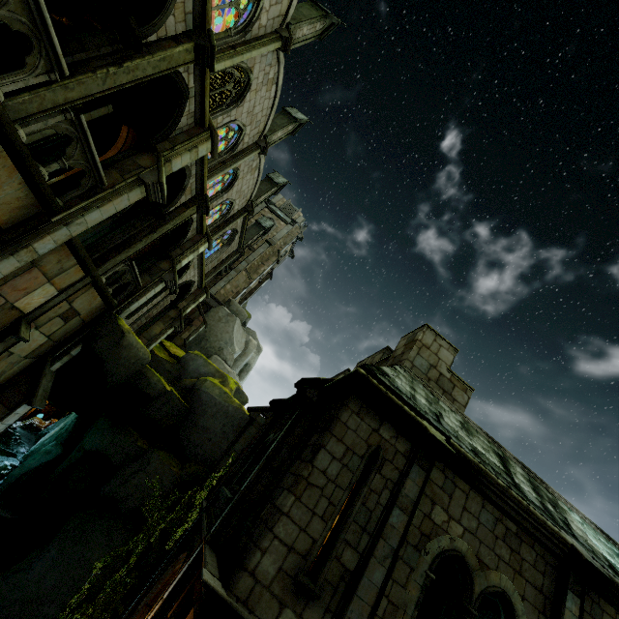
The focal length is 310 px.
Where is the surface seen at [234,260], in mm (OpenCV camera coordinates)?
(-8113, -5287, 33500)

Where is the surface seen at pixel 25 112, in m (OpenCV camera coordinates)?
(-5.52, -3.83, 6.02)

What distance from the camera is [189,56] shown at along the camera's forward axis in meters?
8.05

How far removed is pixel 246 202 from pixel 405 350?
19811 mm

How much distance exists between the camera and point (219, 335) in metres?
28.1

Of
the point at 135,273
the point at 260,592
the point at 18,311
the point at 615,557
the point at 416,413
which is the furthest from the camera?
the point at 135,273

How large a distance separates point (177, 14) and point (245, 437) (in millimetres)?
15028

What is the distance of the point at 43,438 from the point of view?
1866cm

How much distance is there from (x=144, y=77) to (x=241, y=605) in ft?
35.5

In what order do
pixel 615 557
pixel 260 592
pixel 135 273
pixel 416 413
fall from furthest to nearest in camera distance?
pixel 135 273
pixel 615 557
pixel 416 413
pixel 260 592

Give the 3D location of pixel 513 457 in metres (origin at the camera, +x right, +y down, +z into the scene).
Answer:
(5.65, 4.12, 8.59)

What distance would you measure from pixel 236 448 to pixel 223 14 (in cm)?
1959

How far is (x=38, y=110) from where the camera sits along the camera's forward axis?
616 centimetres

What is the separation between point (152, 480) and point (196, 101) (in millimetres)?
15677

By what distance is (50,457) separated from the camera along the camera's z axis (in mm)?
15570

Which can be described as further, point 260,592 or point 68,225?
point 68,225

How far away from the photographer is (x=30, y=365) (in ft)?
37.3

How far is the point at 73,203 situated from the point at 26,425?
27030mm

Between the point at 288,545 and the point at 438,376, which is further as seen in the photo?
the point at 438,376

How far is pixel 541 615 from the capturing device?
579 centimetres

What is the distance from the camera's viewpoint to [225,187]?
20.9 m

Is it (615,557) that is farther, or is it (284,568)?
(615,557)

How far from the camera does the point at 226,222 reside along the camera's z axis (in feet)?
77.8
